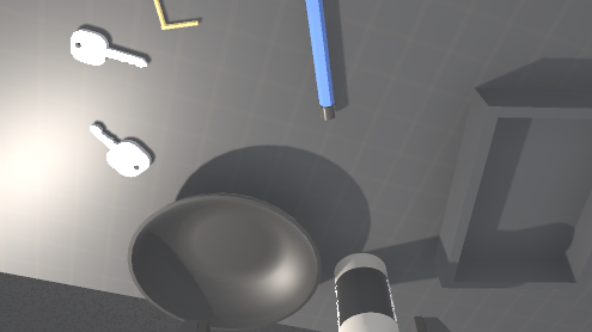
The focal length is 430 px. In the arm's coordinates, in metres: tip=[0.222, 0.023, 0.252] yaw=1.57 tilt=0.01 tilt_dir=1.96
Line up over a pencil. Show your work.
Pencil: pixel (318, 37)
Going straight down, the gripper lands at: (307, 46)
Gap right in the image ≈ 0.007 m
Gap up in the image ≈ 0.009 m
Image right, in the arm's axes = (cos(yaw), sin(yaw)) = (cos(1.57), sin(1.57)) = (0.001, 1.000)
Image up, in the arm's axes = (-sin(yaw), cos(yaw)) = (-1.000, 0.001)
Move = gap right × image right + gap up × image up = 0.007 × (0.001, 1.000) + 0.009 × (-1.000, 0.001) = (-0.009, 0.007) m
Goal = tip + move = (0.222, 0.023) + (-0.009, 0.007) = (0.213, 0.030) m
Distance to move = √((-0.009)² + 0.007²) = 0.011 m
Lined up to begin with (within 0.02 m)? 0.011 < 0.02, so yes
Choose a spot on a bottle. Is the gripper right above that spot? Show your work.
Bottle: pixel (367, 323)
Going straight down, the gripper lands at: (307, 46)
Gap right in the image ≈ 0.042 m
Gap up in the image ≈ -0.188 m
Image right, in the arm's axes = (cos(yaw), sin(yaw)) = (cos(1.57), sin(1.57)) = (0.001, 1.000)
Image up, in the arm's axes = (-sin(yaw), cos(yaw)) = (-1.000, 0.001)
Move = gap right × image right + gap up × image up = 0.042 × (0.001, 1.000) + (-0.188) × (-1.000, 0.001) = (0.188, 0.042) m
Goal = tip + move = (0.222, 0.023) + (0.188, 0.042) = (0.410, 0.065) m
Distance to move = √(0.188² + 0.042²) = 0.193 m
Lined up (within 0.02 m)? 0.193 ≥ 0.02, so no
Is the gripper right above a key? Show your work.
Key: pixel (98, 49)
Going straight down, the gripper lands at: (307, 46)
Gap right in the image ≈ -0.132 m
Gap up in the image ≈ 0.000 m
Image right, in the arm's axes = (cos(yaw), sin(yaw)) = (cos(1.57), sin(1.57)) = (0.001, 1.000)
Image up, in the arm's axes = (-sin(yaw), cos(yaw)) = (-1.000, 0.001)
Move = gap right × image right + gap up × image up = -0.132 × (0.001, 1.000) + 0.000 × (-1.000, 0.001) = (0.000, -0.132) m
Goal = tip + move = (0.222, 0.023) + (0.000, -0.132) = (0.222, -0.109) m
Distance to move = √(0.000² + (-0.132)²) = 0.132 m
Lined up (within 0.02 m)? 0.132 ≥ 0.02, so no
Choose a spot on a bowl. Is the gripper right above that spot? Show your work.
Bowl: pixel (224, 262)
Going straight down, the gripper lands at: (307, 46)
Gap right in the image ≈ -0.072 m
Gap up in the image ≈ -0.191 m
Image right, in the arm's axes = (cos(yaw), sin(yaw)) = (cos(1.57), sin(1.57)) = (0.001, 1.000)
Image up, in the arm's axes = (-sin(yaw), cos(yaw)) = (-1.000, 0.001)
Move = gap right × image right + gap up × image up = -0.072 × (0.001, 1.000) + (-0.191) × (-1.000, 0.001) = (0.191, -0.072) m
Goal = tip + move = (0.222, 0.023) + (0.191, -0.072) = (0.413, -0.049) m
Distance to move = √(0.191² + (-0.072)²) = 0.204 m
Lined up (within 0.02 m)? 0.204 ≥ 0.02, so no
